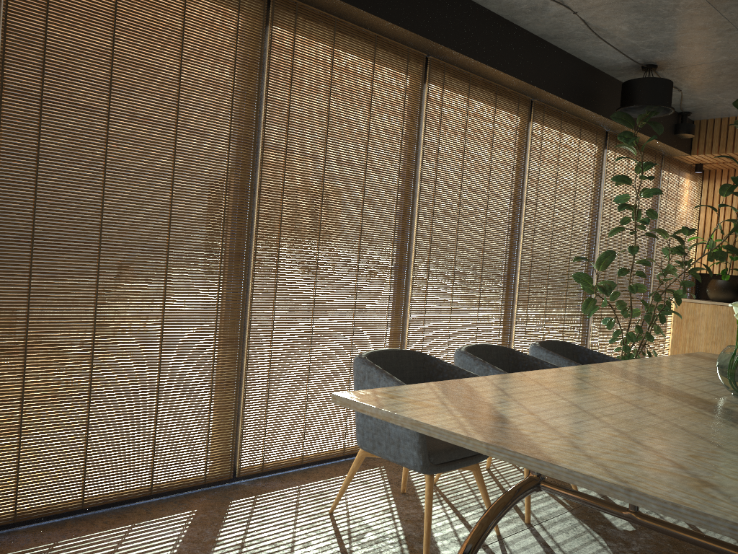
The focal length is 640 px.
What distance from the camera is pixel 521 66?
5.37 meters

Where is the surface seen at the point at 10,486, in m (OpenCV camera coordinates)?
(-1.75, 1.02, 3.13)

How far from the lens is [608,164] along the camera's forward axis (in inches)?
276

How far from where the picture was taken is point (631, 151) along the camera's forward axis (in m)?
6.97

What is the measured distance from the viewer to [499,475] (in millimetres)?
4570

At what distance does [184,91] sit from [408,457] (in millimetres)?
2340

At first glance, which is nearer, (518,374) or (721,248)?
(518,374)

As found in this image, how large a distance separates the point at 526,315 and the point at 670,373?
233 centimetres

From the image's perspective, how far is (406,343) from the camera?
503cm

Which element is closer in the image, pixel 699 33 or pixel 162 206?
pixel 162 206

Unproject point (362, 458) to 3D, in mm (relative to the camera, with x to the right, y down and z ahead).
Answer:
(-35, 1031, 3635)

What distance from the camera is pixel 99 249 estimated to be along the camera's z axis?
3.34 m

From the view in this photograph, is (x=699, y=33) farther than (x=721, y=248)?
No

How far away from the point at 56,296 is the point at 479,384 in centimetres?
213

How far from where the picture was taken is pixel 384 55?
463cm

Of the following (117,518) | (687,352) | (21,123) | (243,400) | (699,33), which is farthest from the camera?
(687,352)

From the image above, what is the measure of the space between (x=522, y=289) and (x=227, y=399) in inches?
126

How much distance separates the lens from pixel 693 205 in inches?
344

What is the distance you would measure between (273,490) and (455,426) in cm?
216

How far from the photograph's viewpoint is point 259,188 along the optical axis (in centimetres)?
398

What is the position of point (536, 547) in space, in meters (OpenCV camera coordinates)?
(0.90, 1.45, 3.42)

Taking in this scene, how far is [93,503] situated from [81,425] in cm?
44

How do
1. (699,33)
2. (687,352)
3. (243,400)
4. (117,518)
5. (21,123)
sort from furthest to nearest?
1. (687,352)
2. (699,33)
3. (243,400)
4. (117,518)
5. (21,123)
